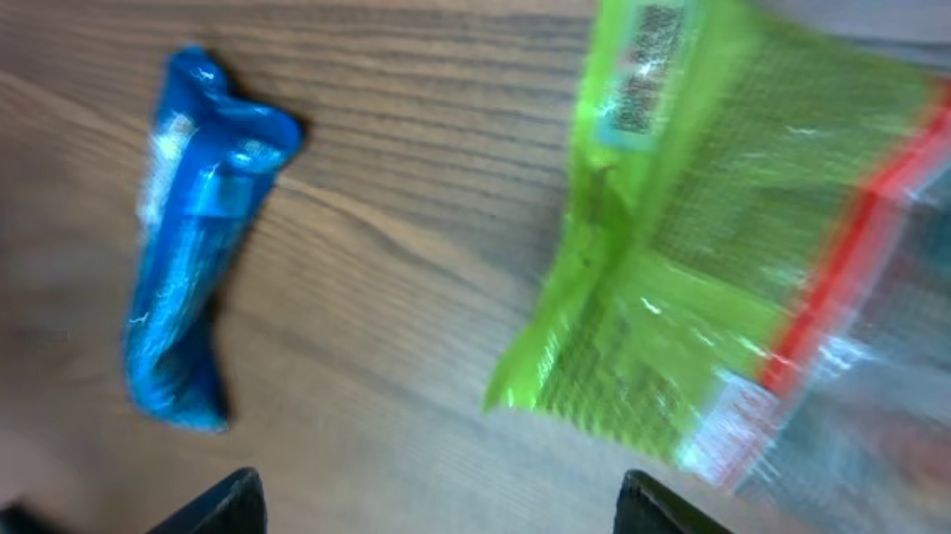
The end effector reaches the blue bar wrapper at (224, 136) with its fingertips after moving 8.0 centimeters to the left, 4.2 centimeters up and 13.7 centimeters forward.
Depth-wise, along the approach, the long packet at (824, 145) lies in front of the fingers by 6.0 centimeters.
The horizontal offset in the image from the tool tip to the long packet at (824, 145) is 9.1 centimeters to the right.
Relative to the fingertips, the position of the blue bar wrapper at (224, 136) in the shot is higher.
